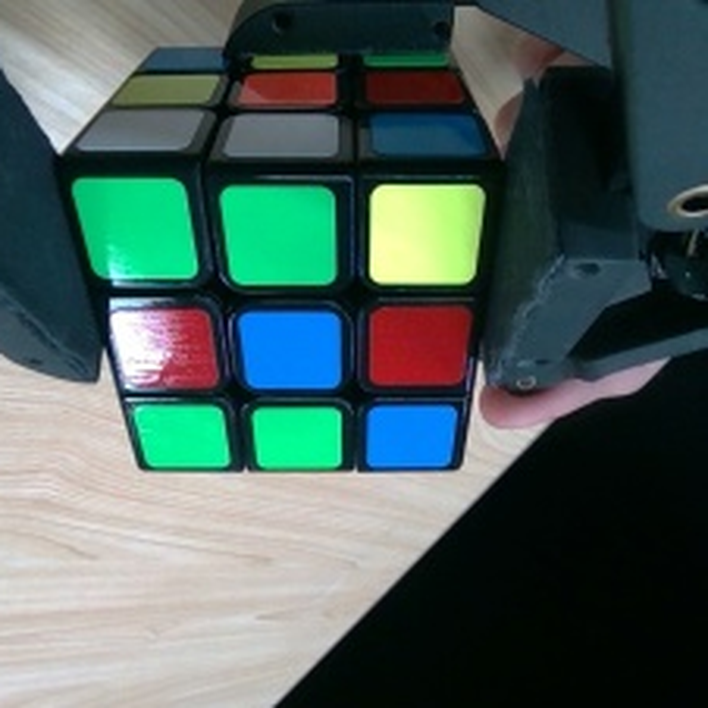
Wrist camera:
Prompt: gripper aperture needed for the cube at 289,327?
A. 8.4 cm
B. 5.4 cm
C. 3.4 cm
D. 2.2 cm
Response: B. 5.4 cm

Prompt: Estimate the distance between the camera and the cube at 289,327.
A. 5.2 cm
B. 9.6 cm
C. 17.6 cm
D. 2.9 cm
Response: B. 9.6 cm

